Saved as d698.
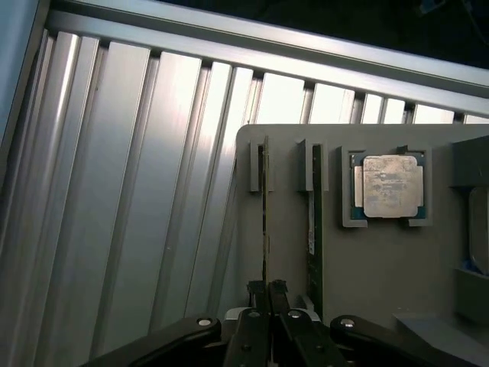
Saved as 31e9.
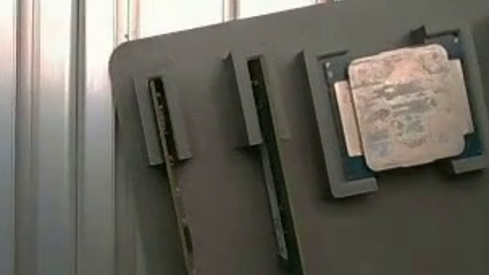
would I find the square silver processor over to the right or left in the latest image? right
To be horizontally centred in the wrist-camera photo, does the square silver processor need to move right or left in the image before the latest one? left
